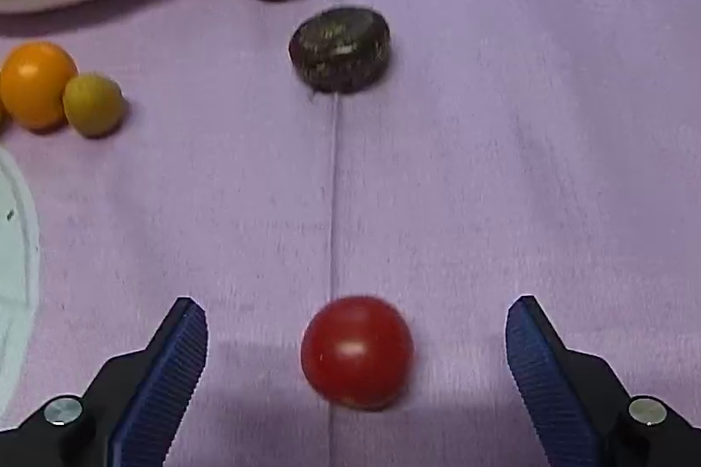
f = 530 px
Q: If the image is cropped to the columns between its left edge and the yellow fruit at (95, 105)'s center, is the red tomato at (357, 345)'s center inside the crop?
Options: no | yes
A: no
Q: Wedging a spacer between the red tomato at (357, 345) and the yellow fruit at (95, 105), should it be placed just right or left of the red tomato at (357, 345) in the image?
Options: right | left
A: left
